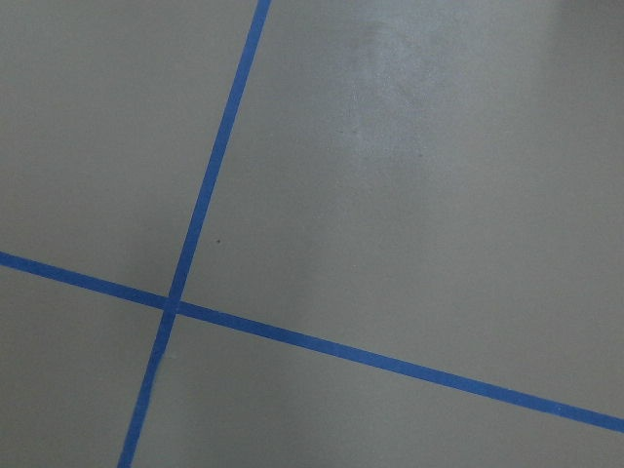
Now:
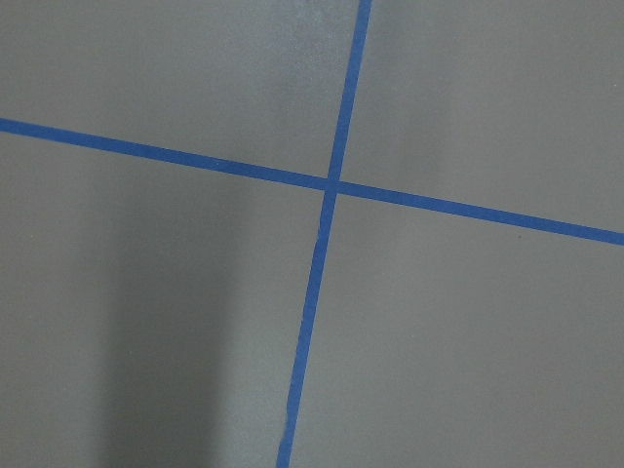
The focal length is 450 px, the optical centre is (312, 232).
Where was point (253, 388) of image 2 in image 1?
out of view
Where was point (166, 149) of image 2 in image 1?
[506, 387]
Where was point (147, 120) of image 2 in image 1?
[488, 355]
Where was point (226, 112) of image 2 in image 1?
[567, 352]
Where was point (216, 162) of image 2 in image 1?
[556, 404]
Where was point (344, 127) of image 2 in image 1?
out of view
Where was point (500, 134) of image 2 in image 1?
out of view
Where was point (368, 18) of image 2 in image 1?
out of view
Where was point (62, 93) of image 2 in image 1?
[407, 321]
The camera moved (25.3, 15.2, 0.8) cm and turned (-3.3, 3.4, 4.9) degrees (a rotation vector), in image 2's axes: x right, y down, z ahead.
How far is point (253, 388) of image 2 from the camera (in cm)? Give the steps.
Same point in image 1: out of view, so can't triangulate
Depth ≈ 35.4 cm
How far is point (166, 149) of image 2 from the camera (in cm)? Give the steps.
Same point in image 1: (506, 387)
Lens distortion: small
Without the rotation = (506, 387) rotated by (3.3, -3.4, -4.9) degrees = (483, 340)
Parallax in x = 483 - 166 = 317 px
Pixels from centre = 483 - 312 = 171 px
Depth = (focal length * move right - pixels from centre * move ahead) / parallax = (450 * 25.3 - 171 * 0.8) / 317 = (11385 - 136.8) / 317 = 11248.2 / 317 = 35.5 cm
